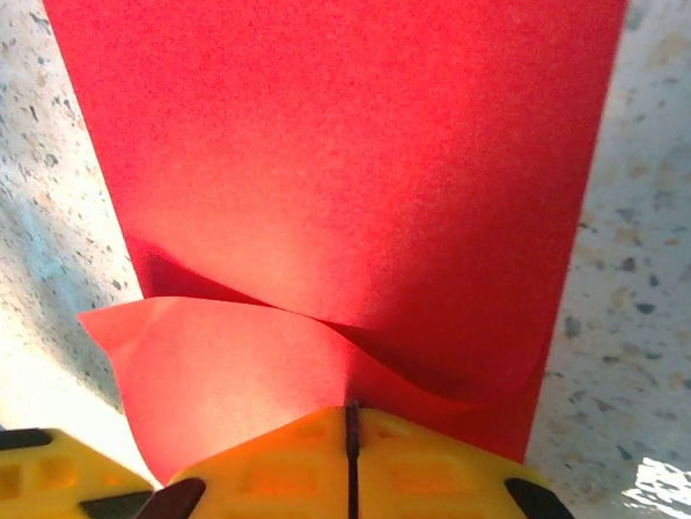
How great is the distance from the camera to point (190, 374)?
0.119 m

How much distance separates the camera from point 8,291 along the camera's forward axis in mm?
187

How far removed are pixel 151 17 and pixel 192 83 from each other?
0.013 meters

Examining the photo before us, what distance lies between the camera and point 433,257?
0.066 meters

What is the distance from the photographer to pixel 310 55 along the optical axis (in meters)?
0.063

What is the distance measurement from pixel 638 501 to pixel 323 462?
46 mm

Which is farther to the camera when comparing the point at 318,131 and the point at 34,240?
the point at 34,240

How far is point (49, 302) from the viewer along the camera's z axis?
16.5 centimetres

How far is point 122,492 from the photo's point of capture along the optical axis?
0.136 m

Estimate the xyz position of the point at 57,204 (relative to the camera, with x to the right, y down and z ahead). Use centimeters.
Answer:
(-8.1, -1.6, 12.7)

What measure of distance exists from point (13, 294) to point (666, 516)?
221 millimetres

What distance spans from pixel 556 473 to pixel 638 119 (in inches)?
2.14

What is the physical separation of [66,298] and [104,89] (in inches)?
3.60

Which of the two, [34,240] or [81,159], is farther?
[34,240]

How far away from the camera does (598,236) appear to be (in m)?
0.053

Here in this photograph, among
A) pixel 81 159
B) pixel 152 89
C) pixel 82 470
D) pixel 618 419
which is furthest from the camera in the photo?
pixel 82 470

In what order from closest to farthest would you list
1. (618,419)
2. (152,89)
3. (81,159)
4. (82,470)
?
(618,419) < (152,89) < (81,159) < (82,470)

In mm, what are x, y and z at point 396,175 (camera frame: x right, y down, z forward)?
(7, -12, 64)

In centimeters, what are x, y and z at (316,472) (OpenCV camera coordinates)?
(-0.4, 3.1, 6.5)

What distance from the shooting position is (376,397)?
86mm

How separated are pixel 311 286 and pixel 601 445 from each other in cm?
5.2

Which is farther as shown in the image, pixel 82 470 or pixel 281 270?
pixel 82 470

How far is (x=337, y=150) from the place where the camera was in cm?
6.7
